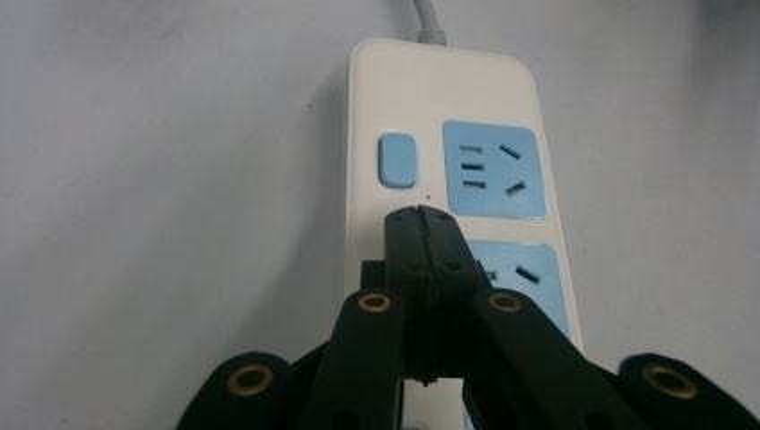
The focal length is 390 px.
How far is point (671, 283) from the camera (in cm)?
15.8
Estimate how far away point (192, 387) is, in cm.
11.5
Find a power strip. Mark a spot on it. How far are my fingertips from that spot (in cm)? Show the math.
Where the fingertips would meet: pixel (415, 237), depth ≈ 11.2 cm
Power strip: pixel (445, 153), depth ≈ 12.6 cm
Ahead = object depth - fingertip depth = 12.6 - 11.2 = 1.4 cm
Right of the fingertips ≈ 1.1 cm
Down from the fingertips ≈ -2.7 cm
Total distance = √(ahead² + right² + down²) = √(1.4² + 1.1² + (-2.7)²) = 3.2 cm
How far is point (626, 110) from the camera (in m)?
0.188
